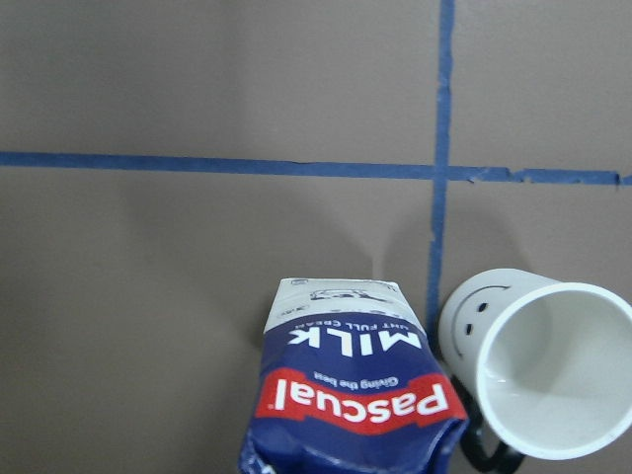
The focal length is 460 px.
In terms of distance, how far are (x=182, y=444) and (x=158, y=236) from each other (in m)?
0.149

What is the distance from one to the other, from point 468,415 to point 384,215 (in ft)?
0.463

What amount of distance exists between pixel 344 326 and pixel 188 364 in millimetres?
165

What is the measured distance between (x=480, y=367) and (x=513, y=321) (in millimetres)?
104

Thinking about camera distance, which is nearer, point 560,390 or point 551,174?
point 560,390

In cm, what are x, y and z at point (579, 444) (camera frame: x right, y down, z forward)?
(14.0, 10.9, 24.3)

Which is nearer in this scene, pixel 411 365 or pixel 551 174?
pixel 411 365

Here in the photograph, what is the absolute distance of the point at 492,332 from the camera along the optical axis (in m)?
0.238

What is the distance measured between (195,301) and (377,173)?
0.506 ft

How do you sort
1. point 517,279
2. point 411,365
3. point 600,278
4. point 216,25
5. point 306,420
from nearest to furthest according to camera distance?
point 306,420
point 411,365
point 517,279
point 216,25
point 600,278

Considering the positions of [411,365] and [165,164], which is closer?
[411,365]

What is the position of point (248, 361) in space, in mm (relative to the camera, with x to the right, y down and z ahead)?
(-48, 86, 322)

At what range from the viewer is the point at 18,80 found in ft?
0.995

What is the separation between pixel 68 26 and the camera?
11.88 inches

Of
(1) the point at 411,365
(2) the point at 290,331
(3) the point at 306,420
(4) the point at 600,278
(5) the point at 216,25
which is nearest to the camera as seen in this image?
(3) the point at 306,420

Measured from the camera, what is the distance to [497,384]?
320 mm

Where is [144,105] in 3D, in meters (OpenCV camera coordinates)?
(-0.115, -0.090, 0.307)

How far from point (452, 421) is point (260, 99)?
235mm

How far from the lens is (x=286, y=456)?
144 millimetres

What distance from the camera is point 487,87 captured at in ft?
1.029

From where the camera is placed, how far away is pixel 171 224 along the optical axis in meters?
0.314

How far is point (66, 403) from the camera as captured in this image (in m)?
0.321

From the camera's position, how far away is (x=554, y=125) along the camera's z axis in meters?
0.317
